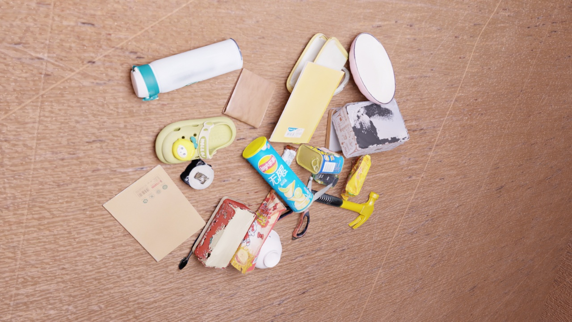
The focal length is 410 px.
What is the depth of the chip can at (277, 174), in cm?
102.7
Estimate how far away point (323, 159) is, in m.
1.060
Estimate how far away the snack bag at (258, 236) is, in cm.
105.7
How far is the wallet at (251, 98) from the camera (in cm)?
96.4
